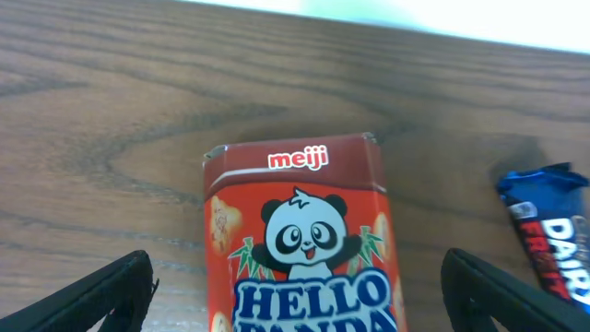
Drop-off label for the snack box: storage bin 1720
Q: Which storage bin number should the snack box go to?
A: The snack box should go to storage bin 1720.
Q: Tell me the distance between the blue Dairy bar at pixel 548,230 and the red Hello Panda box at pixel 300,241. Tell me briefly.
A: I'd say 4.8 inches.
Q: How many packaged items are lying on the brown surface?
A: Two packaged items
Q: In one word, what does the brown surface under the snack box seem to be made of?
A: Wood
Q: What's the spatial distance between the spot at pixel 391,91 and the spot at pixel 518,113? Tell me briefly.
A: 3.1 inches or so.
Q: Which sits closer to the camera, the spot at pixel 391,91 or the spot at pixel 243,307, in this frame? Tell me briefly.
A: Looks like the spot at pixel 243,307.
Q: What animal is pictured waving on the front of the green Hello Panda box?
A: The Hello Panda box is red, not green, and it shows a panda.
